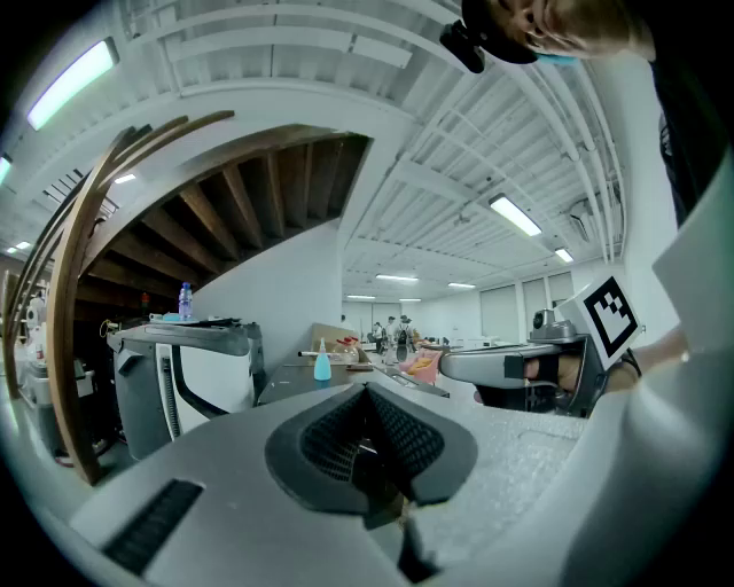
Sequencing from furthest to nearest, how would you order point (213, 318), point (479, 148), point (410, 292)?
point (410, 292) > point (479, 148) > point (213, 318)

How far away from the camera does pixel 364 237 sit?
309.4cm

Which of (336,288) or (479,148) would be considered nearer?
(479,148)

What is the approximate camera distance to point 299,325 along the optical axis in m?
1.949

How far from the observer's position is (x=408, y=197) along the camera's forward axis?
2.011m

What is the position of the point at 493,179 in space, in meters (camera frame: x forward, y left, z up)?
(1.476, -1.450, 1.278)

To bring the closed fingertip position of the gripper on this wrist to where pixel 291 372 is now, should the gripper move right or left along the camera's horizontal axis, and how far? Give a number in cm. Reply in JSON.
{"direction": "left", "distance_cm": 42.4}

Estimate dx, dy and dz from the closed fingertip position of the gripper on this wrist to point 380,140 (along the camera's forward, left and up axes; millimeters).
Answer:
(904, -100, 1160)

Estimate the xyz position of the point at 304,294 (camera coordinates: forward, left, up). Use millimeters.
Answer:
(2029, 739, -23)

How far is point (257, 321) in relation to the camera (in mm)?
1749

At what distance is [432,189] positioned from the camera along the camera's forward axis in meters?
1.558

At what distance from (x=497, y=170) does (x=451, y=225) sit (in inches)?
55.18

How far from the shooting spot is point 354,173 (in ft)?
5.142

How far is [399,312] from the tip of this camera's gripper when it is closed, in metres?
5.658

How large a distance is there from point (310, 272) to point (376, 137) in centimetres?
160.2

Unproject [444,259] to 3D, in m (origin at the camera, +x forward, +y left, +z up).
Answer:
(3.781, -1.843, 0.760)

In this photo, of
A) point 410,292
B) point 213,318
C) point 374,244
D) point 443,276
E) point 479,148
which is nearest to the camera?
point 213,318

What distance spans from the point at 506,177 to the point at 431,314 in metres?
4.571

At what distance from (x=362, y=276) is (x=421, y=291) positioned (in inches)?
72.79

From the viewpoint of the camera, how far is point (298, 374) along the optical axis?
85.0 centimetres

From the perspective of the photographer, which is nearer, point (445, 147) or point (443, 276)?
point (445, 147)

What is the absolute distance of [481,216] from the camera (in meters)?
2.144

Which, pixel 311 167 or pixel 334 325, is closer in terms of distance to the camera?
pixel 311 167

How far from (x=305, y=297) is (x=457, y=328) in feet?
14.959

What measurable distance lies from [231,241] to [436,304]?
5.399 m

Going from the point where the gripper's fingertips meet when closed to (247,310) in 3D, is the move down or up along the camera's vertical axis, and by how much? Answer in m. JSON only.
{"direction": "down", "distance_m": 0.150}

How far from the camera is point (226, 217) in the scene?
113.9cm
